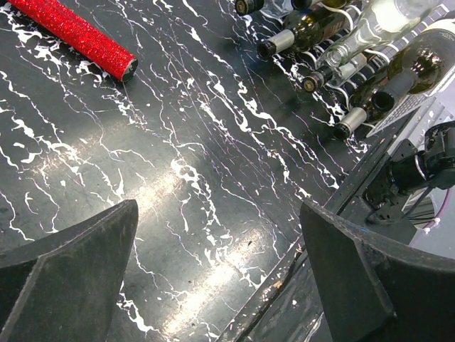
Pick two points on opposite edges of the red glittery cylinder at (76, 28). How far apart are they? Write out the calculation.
Real size ≈ 3.9 cm
Endpoints: (66, 43), (83, 19)
Size in pixels = √((83 − 66)² + (43 − 19)²) = 29 px
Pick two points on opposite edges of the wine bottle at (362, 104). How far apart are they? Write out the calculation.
Real size ≈ 6.6 cm
Endpoints: (353, 93), (377, 121)
Size in pixels = √((377 − 353)² + (121 − 93)²) = 37 px
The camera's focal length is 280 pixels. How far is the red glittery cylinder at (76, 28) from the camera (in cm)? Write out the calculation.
Distance from the camera = focal length × real size ÷ size in pixels = 280 × 3.9 ÷ 29 = 37.7 cm
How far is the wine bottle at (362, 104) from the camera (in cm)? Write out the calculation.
Distance from the camera = focal length × real size ÷ size in pixels = 280 × 6.6 ÷ 37 = 49.9 cm
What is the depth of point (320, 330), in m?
0.37
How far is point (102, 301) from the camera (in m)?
0.11
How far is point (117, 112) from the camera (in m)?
0.38
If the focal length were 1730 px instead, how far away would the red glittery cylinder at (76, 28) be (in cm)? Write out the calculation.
Distance from the camera = focal length × real size ÷ size in pixels = 1730 × 3.9 ÷ 29 = 232.7 cm
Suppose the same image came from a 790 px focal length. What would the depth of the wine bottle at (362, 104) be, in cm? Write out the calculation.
Distance from the camera = focal length × real size ÷ size in pixels = 790 × 6.6 ÷ 37 = 140.9 cm
